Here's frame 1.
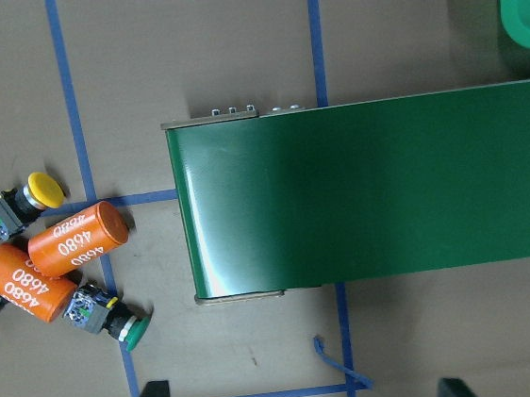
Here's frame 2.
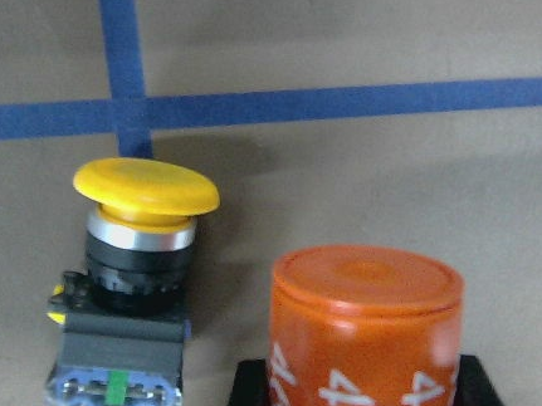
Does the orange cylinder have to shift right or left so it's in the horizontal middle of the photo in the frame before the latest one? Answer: right
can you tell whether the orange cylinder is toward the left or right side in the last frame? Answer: right
